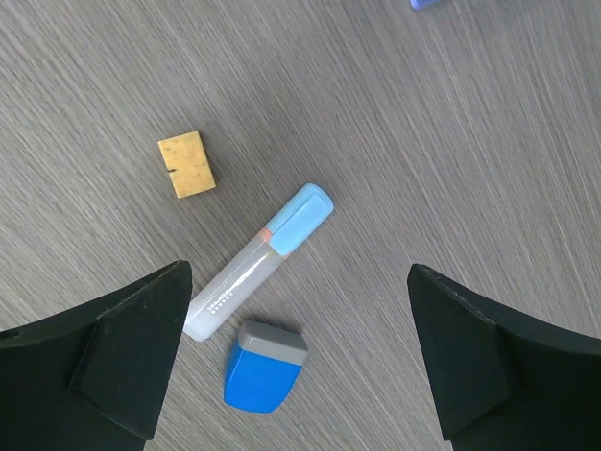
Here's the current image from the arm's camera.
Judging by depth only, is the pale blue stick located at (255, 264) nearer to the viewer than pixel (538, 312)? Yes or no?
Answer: yes
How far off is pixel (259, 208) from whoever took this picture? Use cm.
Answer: Estimated at 23.1 cm.
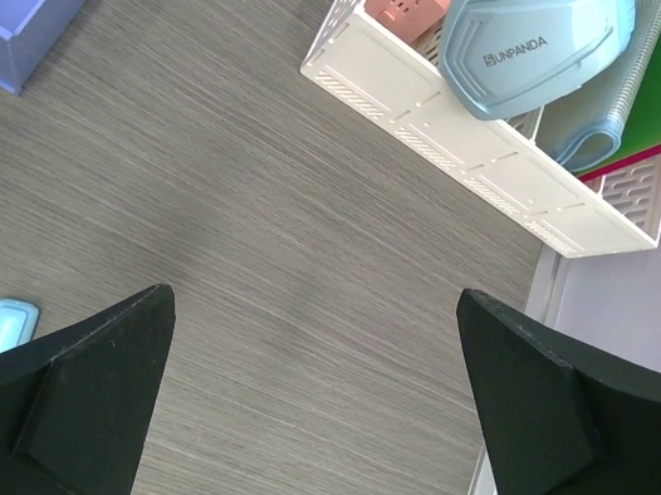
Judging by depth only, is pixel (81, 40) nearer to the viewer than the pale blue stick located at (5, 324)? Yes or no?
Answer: no
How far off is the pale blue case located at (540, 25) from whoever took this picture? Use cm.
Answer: Estimated at 25.0 cm.
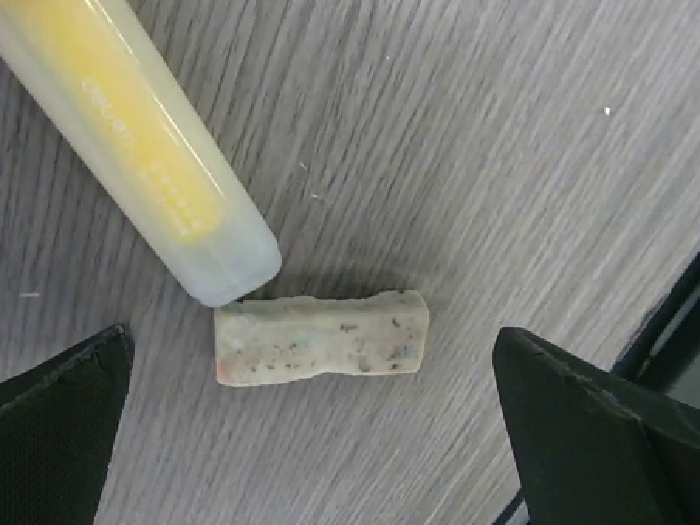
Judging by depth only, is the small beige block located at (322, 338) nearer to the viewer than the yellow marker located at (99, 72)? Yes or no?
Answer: no
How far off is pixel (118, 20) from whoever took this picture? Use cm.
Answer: Estimated at 10.3 cm.
